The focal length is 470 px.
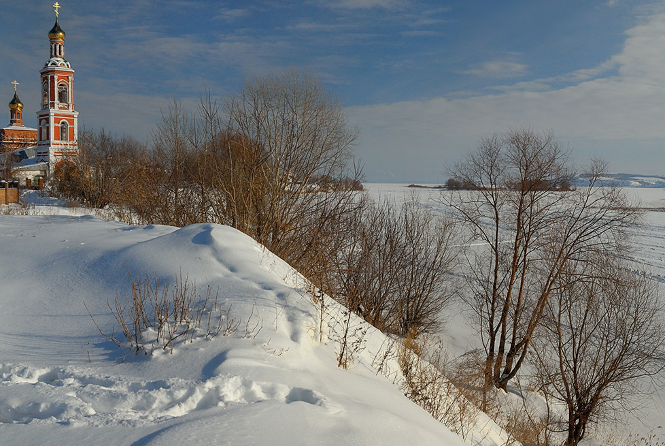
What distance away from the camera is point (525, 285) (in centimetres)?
2292

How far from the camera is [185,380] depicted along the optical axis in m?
4.11

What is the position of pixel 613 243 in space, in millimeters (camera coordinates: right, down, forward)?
(10786, 784, 17689)

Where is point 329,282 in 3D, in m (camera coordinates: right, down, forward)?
(-0.07, 1.51, 11.88)

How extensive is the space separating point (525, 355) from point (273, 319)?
48.9 ft

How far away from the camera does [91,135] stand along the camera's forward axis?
3165 cm

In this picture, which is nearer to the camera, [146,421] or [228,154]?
[146,421]

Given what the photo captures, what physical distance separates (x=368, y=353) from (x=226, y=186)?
6.31 metres

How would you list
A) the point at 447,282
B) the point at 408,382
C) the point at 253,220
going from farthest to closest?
the point at 447,282 > the point at 253,220 > the point at 408,382

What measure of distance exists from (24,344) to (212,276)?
7.03 ft

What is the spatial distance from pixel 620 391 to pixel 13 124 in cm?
8235

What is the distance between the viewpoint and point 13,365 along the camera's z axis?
14.5 feet

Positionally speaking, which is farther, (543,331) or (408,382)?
(543,331)

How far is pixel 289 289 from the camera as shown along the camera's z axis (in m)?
6.42

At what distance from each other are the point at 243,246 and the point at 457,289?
17.2 m

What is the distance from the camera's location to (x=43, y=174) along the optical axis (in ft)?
158

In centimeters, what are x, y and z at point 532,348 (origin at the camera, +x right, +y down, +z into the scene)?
(822, 515, 1907)

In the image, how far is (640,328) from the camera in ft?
46.3

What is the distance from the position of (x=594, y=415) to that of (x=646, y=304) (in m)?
4.07

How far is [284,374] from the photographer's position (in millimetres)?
4393

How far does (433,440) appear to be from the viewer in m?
3.77

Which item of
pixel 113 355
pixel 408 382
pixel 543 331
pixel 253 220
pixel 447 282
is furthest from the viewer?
pixel 447 282

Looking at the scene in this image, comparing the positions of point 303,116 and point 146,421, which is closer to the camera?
point 146,421
